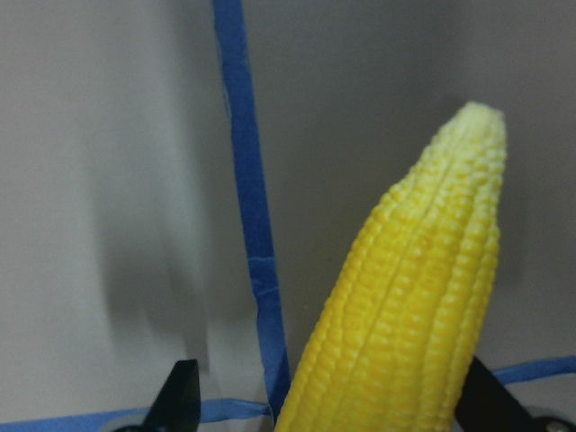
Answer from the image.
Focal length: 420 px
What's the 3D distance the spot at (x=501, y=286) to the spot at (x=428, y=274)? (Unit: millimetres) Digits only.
63
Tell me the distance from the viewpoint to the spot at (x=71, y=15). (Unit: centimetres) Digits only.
13.7
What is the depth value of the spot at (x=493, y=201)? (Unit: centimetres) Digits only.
11.9
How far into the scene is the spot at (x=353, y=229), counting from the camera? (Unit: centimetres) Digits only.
15.4
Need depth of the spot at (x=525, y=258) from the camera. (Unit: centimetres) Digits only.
15.8
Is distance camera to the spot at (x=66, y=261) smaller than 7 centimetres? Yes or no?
no
